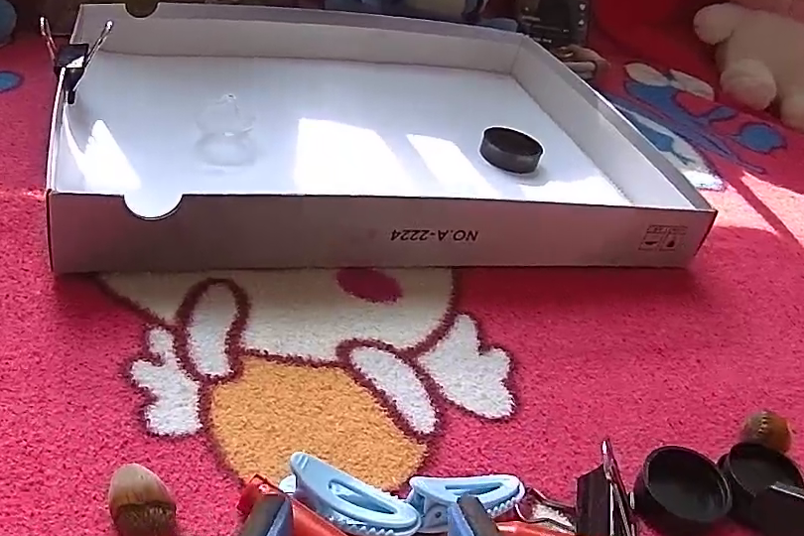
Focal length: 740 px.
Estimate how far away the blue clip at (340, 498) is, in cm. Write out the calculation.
True span ≈ 3.7 cm
Edges: (292, 474), (412, 534)
Apparent span = √((412 − 292)² + (534 − 474)²) = 134 px
Depth = focal length × true span / apparent span = 740 × 3.7 / 134 = 20.4 cm
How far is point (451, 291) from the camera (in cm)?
30.0
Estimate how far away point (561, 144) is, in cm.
43.3
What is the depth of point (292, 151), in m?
0.355
